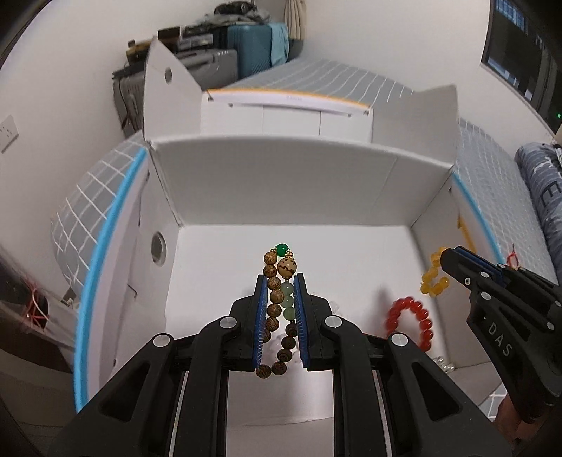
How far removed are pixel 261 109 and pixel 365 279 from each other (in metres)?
0.331

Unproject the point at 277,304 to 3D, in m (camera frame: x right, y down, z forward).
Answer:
(-0.001, 0.039, 0.112)

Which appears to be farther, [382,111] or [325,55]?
[325,55]

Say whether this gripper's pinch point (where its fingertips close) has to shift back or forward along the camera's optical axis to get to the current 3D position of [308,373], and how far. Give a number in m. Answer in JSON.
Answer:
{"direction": "forward", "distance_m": 0.038}

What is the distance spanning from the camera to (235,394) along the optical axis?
0.151 metres

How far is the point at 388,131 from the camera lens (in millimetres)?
333

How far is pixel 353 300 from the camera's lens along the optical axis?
0.214 metres

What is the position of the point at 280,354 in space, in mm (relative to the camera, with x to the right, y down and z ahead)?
(0, 66, 103)

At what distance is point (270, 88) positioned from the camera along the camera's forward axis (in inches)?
24.55

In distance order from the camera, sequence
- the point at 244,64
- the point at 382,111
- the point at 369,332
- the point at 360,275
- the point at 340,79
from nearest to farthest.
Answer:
1. the point at 369,332
2. the point at 360,275
3. the point at 382,111
4. the point at 244,64
5. the point at 340,79

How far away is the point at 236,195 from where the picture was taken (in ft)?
0.705

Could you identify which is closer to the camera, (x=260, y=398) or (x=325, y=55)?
(x=260, y=398)

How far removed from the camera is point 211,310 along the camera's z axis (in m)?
0.196

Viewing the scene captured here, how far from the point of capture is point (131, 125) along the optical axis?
53.7cm

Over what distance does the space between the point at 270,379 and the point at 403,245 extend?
23.4 cm

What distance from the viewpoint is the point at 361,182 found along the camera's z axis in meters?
0.210

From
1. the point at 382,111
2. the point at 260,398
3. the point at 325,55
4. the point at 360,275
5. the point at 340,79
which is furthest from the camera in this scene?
the point at 325,55

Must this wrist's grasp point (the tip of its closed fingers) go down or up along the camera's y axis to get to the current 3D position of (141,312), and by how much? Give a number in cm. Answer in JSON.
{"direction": "down", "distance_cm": 3.1}

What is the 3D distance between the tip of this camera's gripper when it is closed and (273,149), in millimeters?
113

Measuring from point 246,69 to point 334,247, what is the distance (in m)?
0.857

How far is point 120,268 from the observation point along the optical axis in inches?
4.42

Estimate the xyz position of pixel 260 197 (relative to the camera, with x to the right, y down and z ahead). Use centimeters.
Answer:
(-1.9, -3.5, 22.0)

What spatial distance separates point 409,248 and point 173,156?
302 mm

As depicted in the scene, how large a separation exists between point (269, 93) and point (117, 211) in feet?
1.130

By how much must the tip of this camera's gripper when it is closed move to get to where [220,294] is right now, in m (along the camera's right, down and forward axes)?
(-0.059, 0.029, 0.075)

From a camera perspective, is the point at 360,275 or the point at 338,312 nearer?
the point at 338,312

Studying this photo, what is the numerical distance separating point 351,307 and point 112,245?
220 mm
